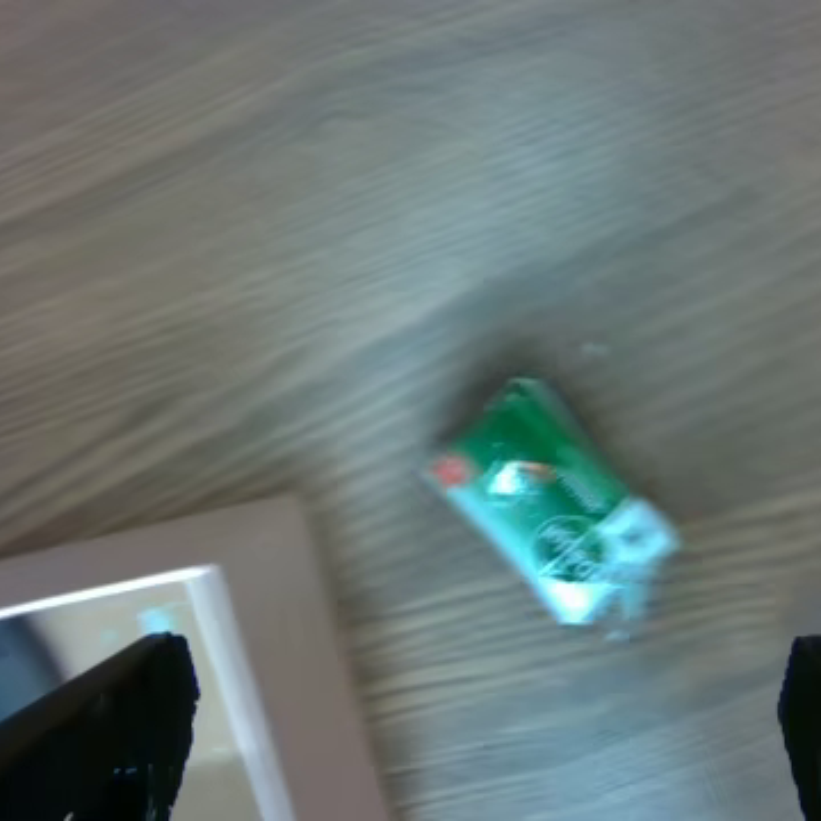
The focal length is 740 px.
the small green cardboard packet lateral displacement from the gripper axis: Right by 0.6 inches
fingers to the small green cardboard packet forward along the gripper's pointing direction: 6.9 inches
